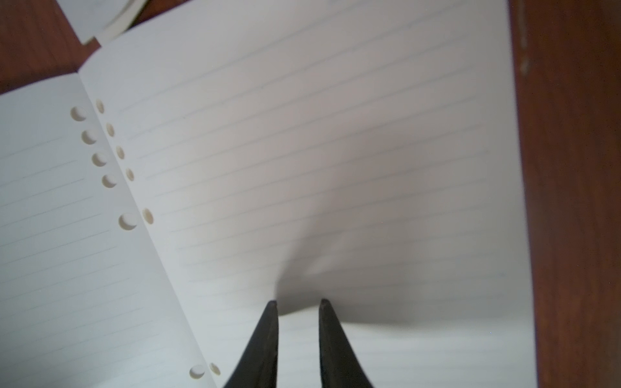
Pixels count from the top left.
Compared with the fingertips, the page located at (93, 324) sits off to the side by 123 mm to the left.
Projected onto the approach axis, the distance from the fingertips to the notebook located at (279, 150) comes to 18 mm.
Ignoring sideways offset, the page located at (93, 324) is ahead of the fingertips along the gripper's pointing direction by 18 mm.
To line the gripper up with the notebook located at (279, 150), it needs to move 10 mm to the left.
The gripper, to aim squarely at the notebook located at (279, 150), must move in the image up.
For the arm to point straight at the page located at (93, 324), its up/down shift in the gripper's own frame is 34 mm down.
